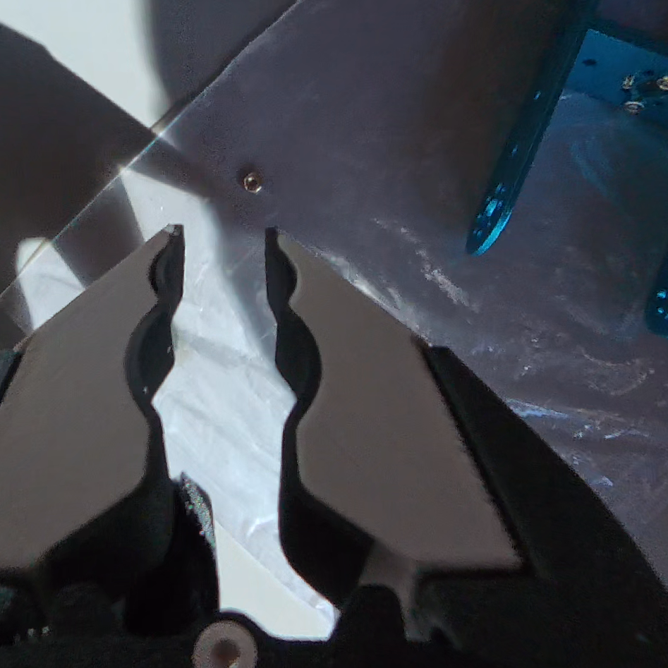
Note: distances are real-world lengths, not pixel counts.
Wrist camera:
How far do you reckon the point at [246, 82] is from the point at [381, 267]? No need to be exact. 0.07 m.
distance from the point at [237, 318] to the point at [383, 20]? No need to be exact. 0.10 m.
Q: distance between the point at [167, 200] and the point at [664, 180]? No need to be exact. 0.15 m.
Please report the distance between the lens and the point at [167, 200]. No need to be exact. 0.16 m.
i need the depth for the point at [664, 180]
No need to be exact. 0.18 m.
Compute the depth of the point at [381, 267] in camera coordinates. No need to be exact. 0.17 m.
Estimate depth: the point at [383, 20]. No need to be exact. 0.17 m.
